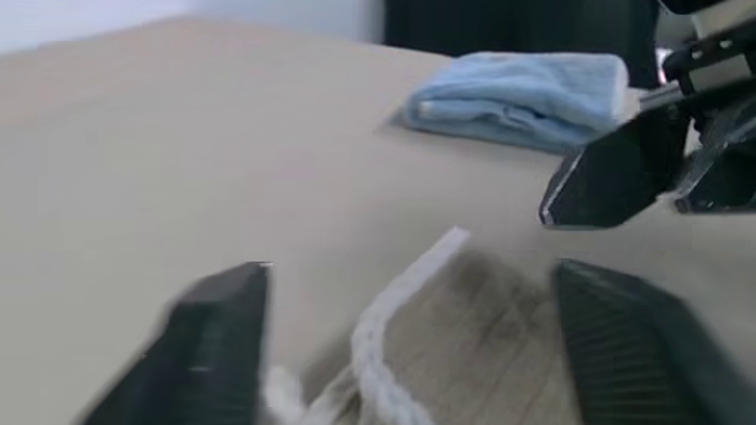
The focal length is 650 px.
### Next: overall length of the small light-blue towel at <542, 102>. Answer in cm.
about 16cm

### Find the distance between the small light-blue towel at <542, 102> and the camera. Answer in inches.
about 19in

